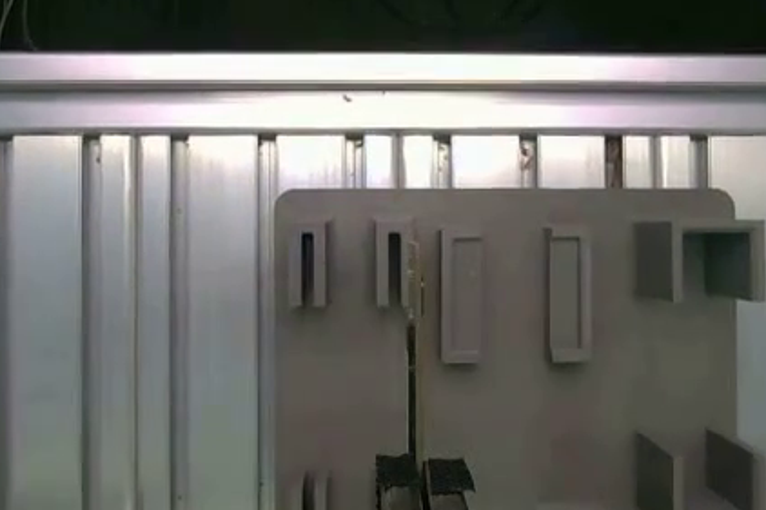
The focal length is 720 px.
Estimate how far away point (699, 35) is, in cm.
117.7
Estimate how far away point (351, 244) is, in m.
0.320
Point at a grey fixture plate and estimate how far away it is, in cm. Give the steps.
Pixel: (579, 320)
Edges: (276, 382), (734, 382)
Apparent size = 734 − 276 = 458 px
Actual size ≈ 20.6 cm
Depth = focal length × actual size / apparent size = 720 × 20.6 / 458 = 32.4 cm
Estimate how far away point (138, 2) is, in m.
1.153
